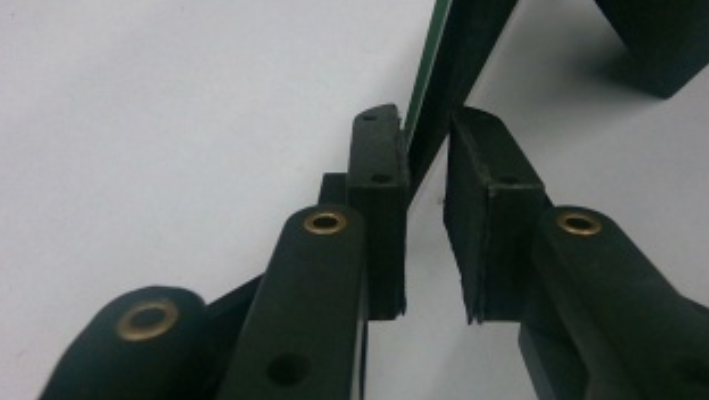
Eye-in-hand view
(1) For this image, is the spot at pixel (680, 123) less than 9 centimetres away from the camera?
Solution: no
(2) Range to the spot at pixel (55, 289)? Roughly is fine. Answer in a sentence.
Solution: That's 17 centimetres.
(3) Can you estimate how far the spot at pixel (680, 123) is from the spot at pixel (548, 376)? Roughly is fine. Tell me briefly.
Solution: approx 14 centimetres
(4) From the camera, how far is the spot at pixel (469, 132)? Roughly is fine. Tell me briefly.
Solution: Roughly 9 centimetres.
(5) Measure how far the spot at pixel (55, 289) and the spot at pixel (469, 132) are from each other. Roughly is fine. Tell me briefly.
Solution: About 15 centimetres apart.
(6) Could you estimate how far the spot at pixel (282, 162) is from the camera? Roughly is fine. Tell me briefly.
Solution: 18 centimetres.
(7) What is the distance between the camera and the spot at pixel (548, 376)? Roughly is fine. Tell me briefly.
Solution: 7 centimetres, roughly.
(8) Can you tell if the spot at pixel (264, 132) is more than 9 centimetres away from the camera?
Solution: yes
